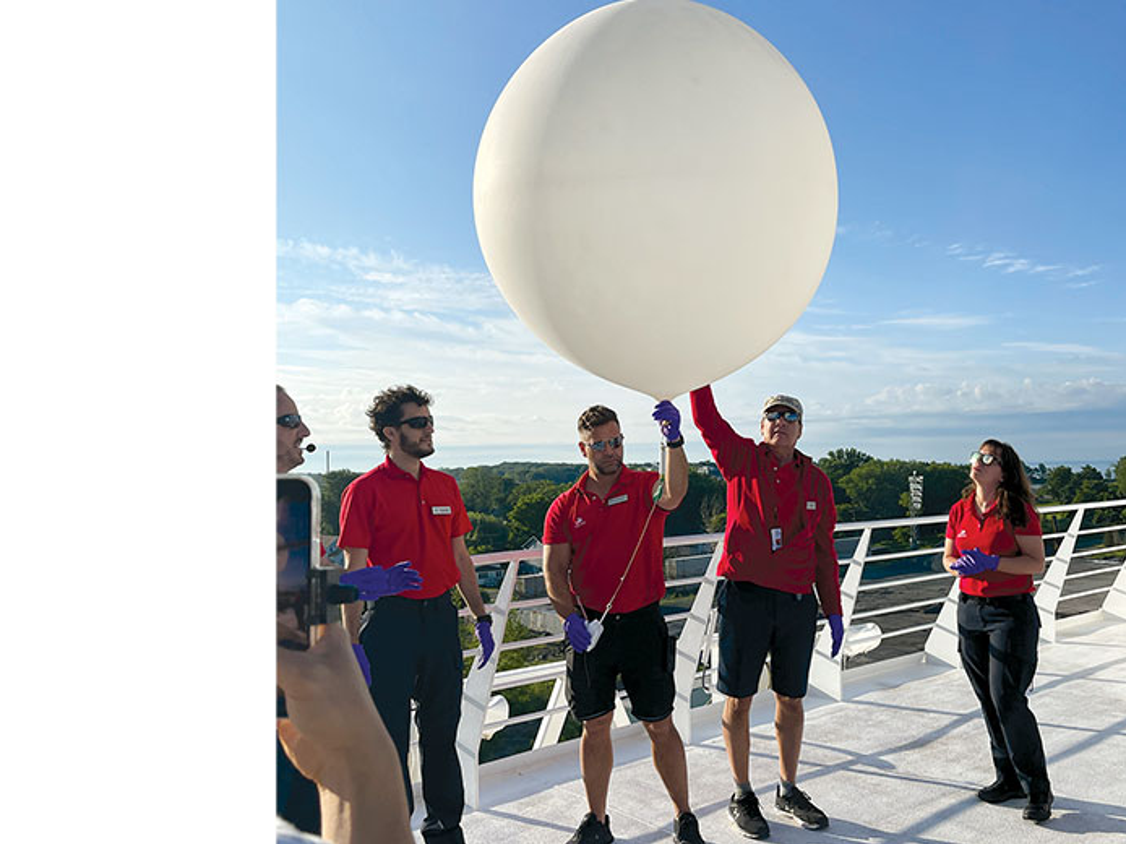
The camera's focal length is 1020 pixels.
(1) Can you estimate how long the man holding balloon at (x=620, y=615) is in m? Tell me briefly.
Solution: close to 1.70 metres
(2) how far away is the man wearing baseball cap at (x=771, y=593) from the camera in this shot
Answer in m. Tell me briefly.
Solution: 4.26 metres from the camera.
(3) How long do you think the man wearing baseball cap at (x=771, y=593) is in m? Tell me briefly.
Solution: My estimate is 1.82 metres.
